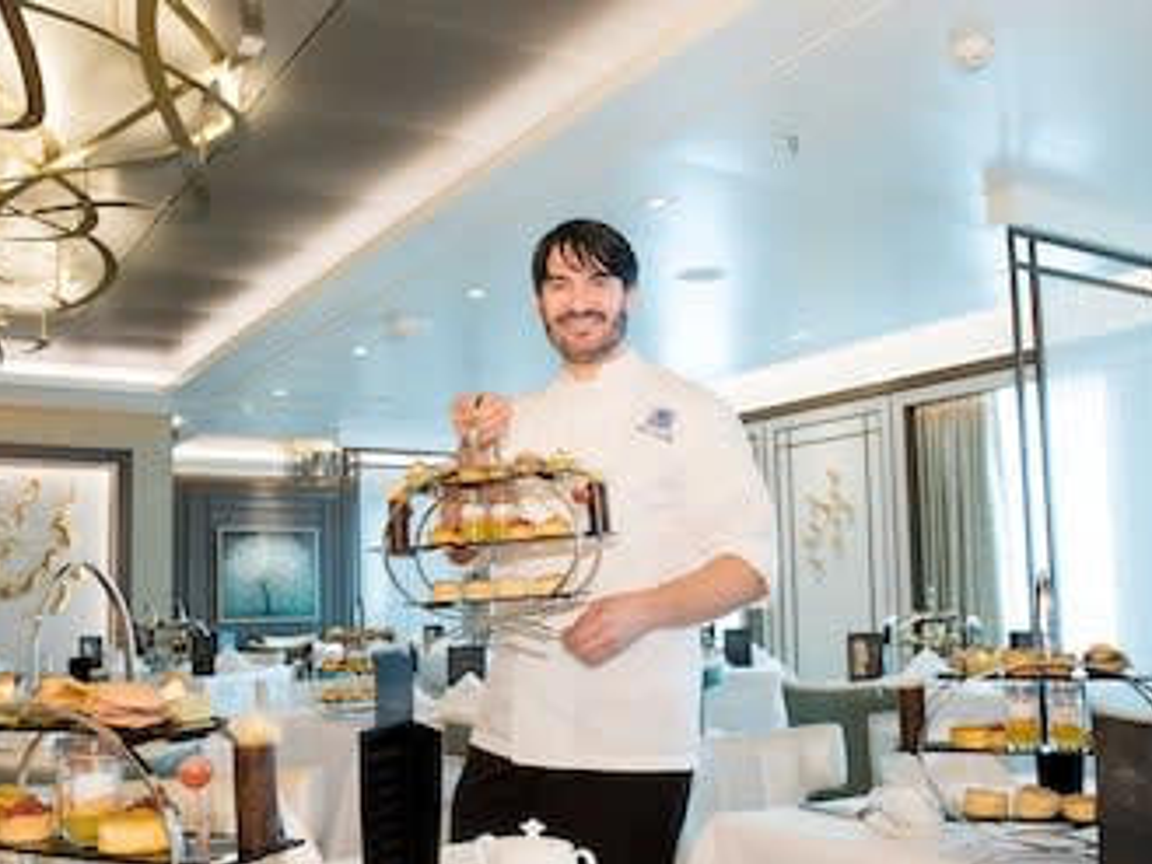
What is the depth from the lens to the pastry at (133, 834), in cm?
103.8
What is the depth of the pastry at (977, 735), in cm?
179.8
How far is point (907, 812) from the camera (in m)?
1.808
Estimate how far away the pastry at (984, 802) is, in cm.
171.6
